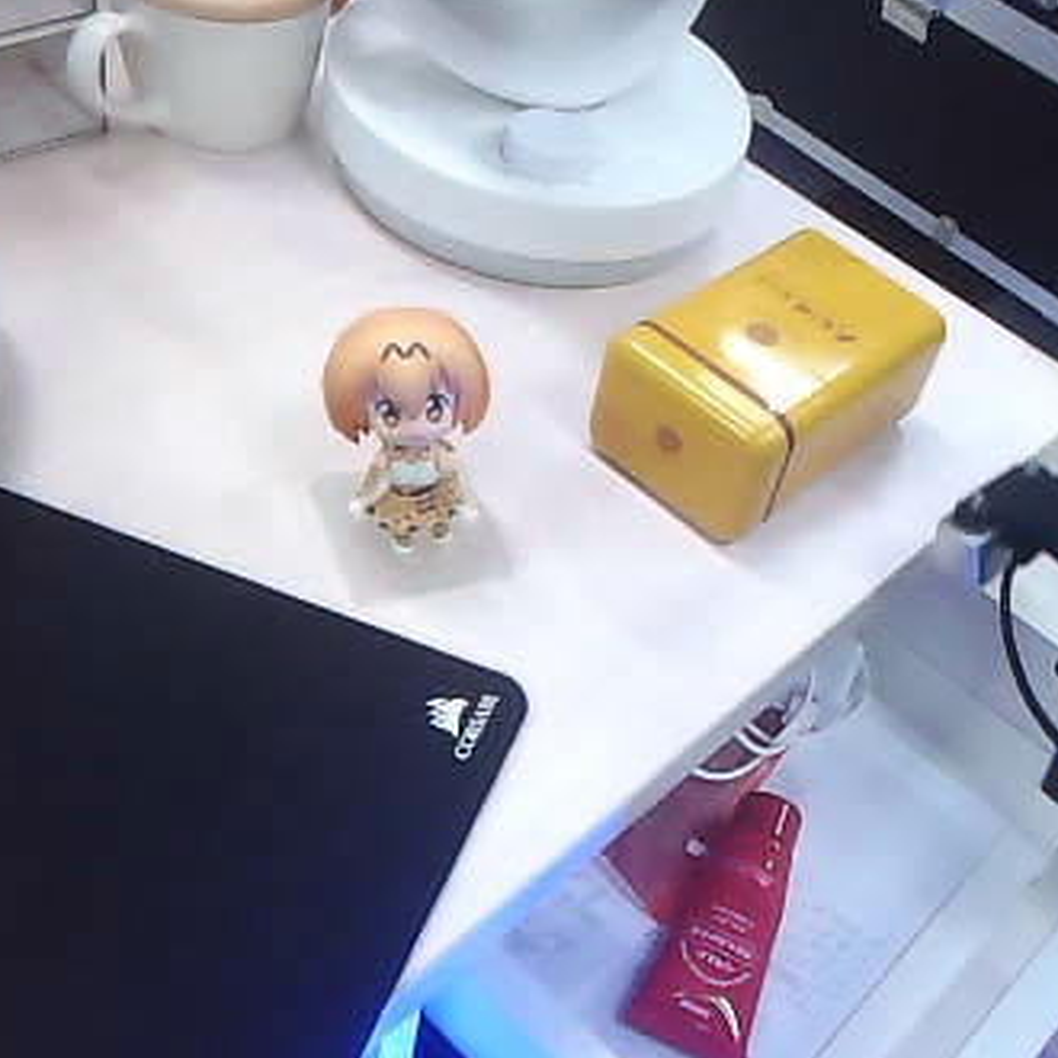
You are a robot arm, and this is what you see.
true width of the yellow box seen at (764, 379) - 3.5 in.
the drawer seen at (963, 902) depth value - 27.4 in.
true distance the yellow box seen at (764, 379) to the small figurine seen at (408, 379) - 5.9 in.
